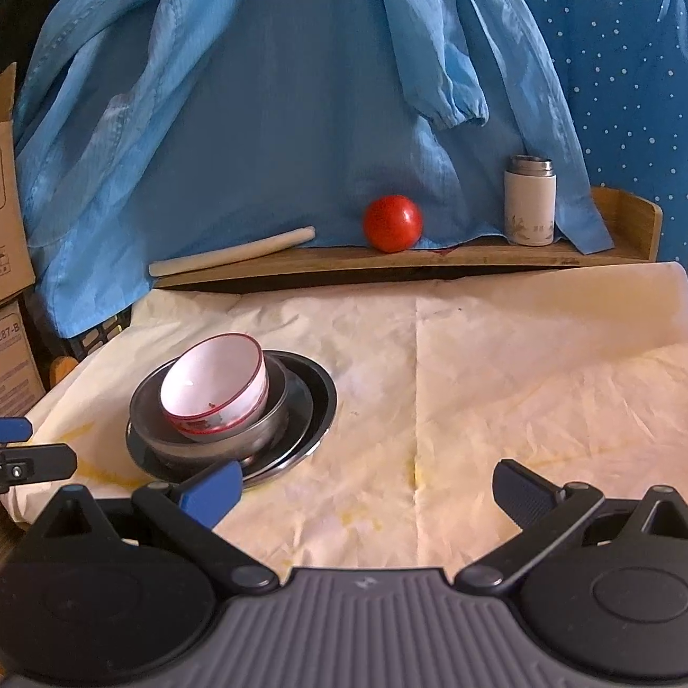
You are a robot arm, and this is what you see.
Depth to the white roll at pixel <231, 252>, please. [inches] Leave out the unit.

19

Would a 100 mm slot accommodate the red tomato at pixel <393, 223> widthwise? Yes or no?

Yes.

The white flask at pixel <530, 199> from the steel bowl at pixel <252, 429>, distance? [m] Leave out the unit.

0.40

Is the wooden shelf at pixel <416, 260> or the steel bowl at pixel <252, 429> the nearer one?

steel bowl

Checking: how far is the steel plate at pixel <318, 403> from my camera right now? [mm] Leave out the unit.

306

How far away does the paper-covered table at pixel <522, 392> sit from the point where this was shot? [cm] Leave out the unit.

33

